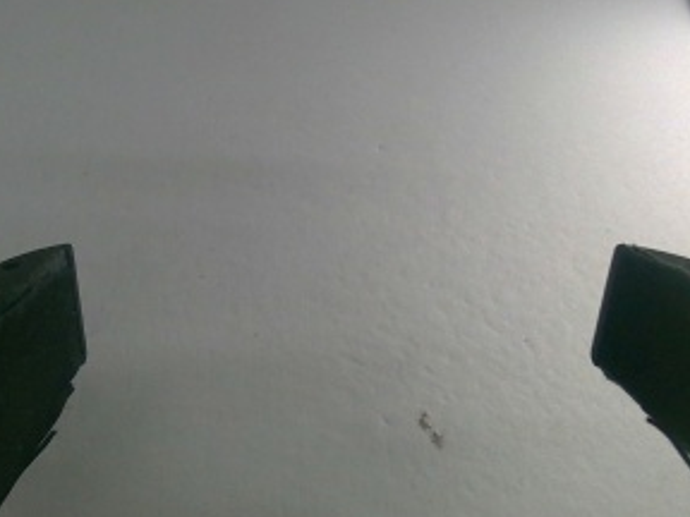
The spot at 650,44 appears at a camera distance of 23.4 cm.
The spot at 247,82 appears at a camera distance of 16.8 cm.
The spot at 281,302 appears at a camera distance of 13.0 cm.
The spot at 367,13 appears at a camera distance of 20.2 cm.
